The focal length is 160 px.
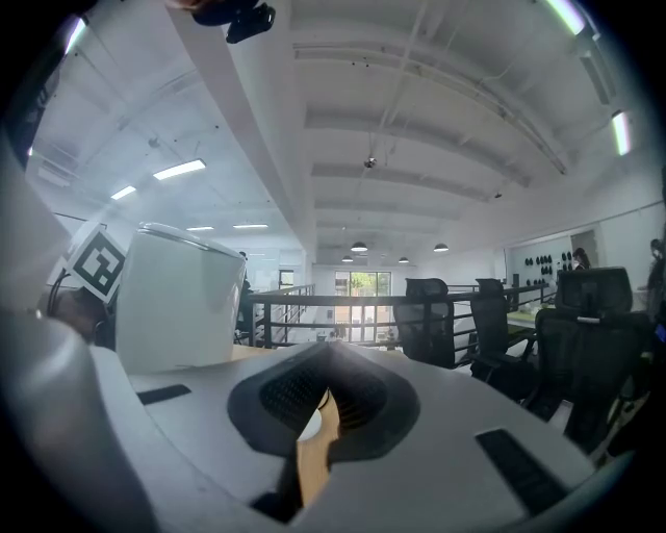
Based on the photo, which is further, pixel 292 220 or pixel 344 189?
pixel 344 189

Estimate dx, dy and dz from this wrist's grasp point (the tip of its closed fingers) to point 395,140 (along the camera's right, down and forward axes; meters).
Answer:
(1.072, -2.112, 2.019)

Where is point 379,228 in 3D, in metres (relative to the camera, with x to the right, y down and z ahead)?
(1.828, -1.350, 5.884)

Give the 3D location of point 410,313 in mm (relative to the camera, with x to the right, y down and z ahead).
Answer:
(559, 362, 1027)

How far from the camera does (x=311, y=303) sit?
1.248 metres

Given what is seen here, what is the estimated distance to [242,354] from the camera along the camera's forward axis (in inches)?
26.31

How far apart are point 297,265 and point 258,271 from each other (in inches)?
60.30

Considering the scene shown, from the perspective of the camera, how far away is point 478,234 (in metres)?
4.018

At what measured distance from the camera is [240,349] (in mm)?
730

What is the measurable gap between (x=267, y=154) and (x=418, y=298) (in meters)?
1.656

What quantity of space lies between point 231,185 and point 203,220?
273.9 centimetres

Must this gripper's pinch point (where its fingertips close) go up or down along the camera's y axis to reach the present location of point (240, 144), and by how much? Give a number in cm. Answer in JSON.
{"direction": "up", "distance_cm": 98.3}

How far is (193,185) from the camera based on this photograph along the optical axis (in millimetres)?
3411

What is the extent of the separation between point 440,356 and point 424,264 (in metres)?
6.132

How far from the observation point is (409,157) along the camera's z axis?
110.44 inches

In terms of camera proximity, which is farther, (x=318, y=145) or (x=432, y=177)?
(x=432, y=177)

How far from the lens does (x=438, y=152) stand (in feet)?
8.122

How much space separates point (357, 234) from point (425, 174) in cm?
333.4

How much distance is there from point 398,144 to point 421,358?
339.6 cm

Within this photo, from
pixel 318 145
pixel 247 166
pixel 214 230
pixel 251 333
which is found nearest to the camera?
pixel 251 333

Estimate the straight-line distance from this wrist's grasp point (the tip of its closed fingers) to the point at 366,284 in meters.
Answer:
6.155

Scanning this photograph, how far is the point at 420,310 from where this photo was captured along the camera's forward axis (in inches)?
41.05

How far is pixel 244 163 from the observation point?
3.004 metres

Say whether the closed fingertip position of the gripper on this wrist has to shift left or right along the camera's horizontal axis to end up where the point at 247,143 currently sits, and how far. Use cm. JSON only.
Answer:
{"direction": "left", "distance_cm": 65.1}

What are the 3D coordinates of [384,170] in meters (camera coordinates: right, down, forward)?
(1.248, -2.220, 3.333)

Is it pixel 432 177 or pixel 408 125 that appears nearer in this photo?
pixel 408 125

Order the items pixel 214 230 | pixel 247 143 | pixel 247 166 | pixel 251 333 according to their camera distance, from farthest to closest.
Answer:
pixel 214 230, pixel 247 166, pixel 251 333, pixel 247 143
